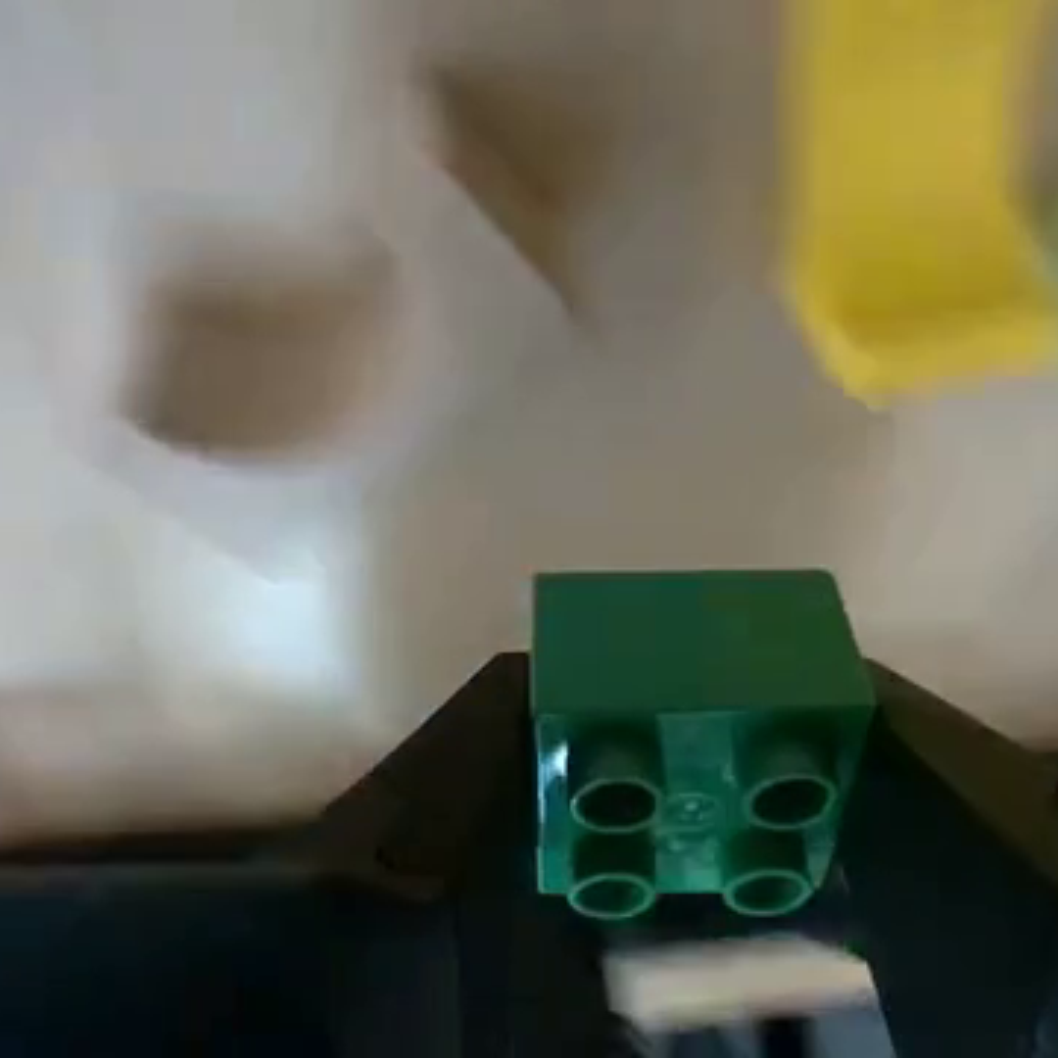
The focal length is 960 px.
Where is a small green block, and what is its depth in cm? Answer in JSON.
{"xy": [700, 695], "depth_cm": 8.1}
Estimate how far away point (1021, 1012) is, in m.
0.063
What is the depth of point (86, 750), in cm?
20.9
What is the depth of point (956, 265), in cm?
12.8
